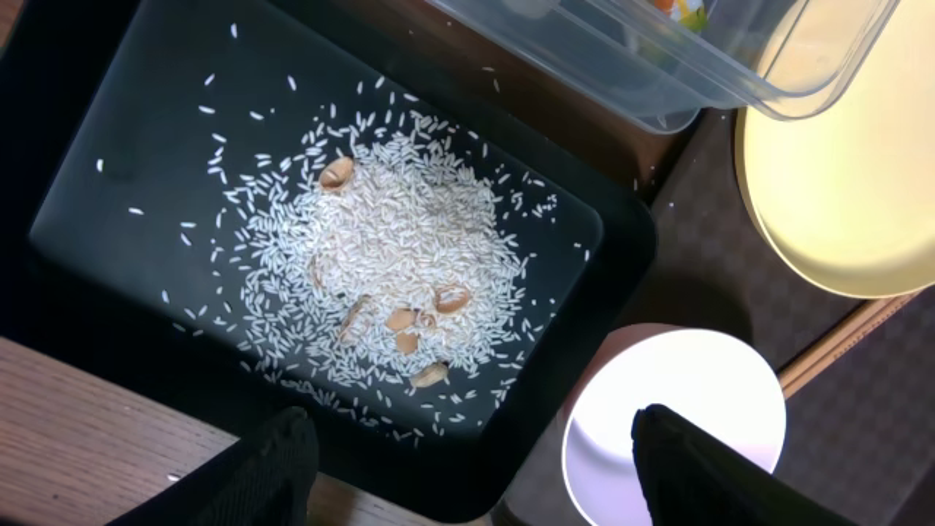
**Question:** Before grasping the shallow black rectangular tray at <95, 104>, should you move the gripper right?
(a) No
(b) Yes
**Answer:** (a)

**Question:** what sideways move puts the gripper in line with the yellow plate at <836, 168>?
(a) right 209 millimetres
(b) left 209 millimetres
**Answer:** (a)

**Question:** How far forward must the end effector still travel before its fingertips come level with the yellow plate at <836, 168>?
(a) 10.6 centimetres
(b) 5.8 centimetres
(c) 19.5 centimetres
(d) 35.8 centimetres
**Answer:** (c)

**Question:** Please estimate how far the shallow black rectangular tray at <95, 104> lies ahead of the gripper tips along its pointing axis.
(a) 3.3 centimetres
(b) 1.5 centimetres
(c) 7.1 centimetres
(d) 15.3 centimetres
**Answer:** (d)

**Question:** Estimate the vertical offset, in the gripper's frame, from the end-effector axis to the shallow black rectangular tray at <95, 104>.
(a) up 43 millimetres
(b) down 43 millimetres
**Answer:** (a)

